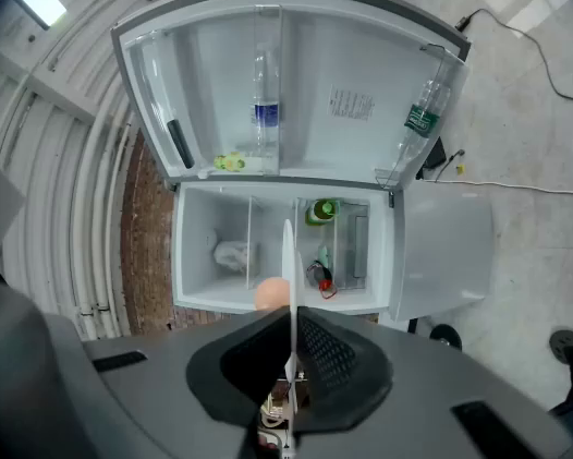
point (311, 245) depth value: 0.951 metres
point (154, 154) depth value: 0.399 metres
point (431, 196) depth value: 0.468 metres
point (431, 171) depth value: 0.946 metres
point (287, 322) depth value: 0.098 metres
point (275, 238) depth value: 0.973 metres
